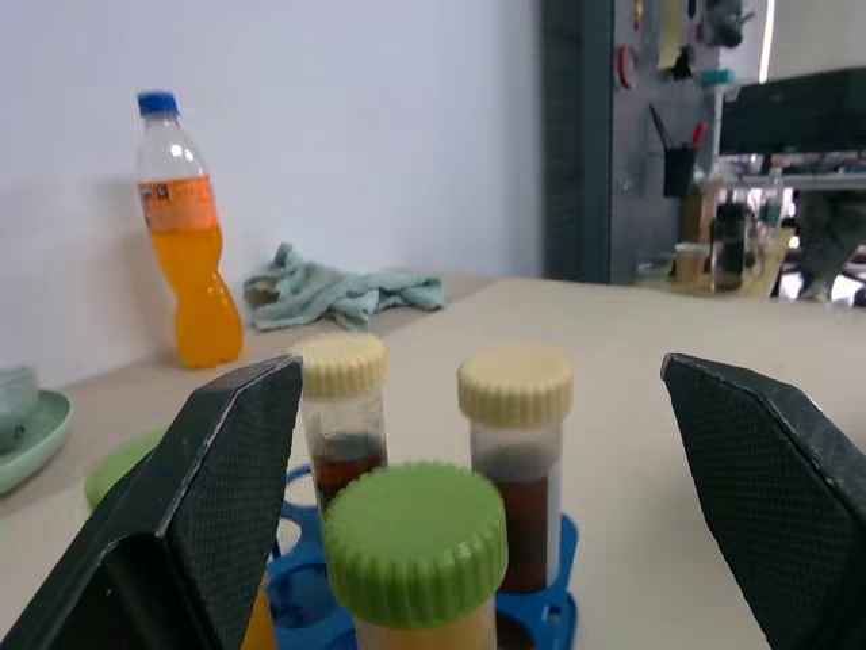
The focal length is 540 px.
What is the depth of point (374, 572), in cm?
8.5
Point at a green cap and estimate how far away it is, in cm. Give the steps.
Position in the image: (416, 545)
Endpoints: (326, 553), (505, 539)
Size in the image = √((505 - 326)² + (553 - 539)²) = 180 px
Actual size ≈ 3.1 cm
Distance from the camera = focal length · actual size / size in the image = 540 · 3.1 / 180 = 9.3 cm
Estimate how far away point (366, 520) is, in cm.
9.4
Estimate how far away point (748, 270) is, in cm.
128.3
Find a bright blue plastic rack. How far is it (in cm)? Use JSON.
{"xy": [548, 616], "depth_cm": 16.3}
